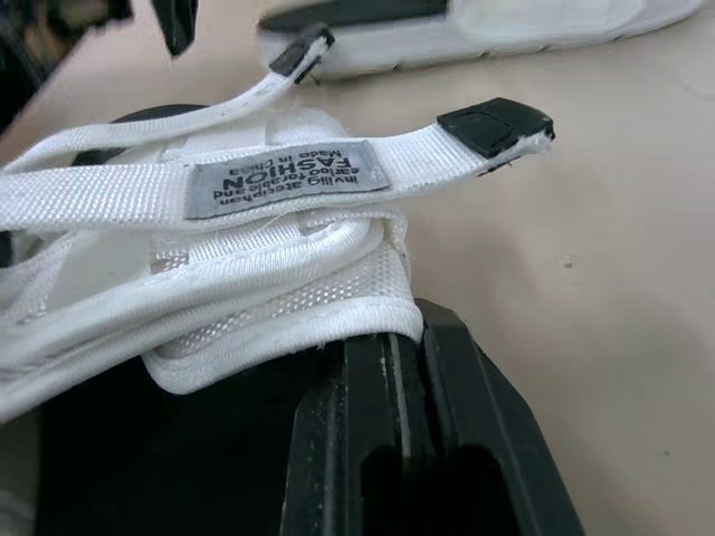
**Find the distance between point [696, 105] and the camera.**
18.5 centimeters

**In this image, is point [535, 131] over 18 centimeters away from the camera? Reply YES or NO.**
NO

**camera to point [291, 337] distance pls**
7.3 centimeters

**What is the distance between the camera and point [316, 344]?**
7.2 centimeters

**How far does point [535, 131] sit from point [696, 105]?**
15.7 centimeters

**What is the distance between the camera and point [95, 331]?**
7.1 centimeters

**How far apart are point [415, 318] and point [291, 337] in real space, point to point?**
2.1 centimeters

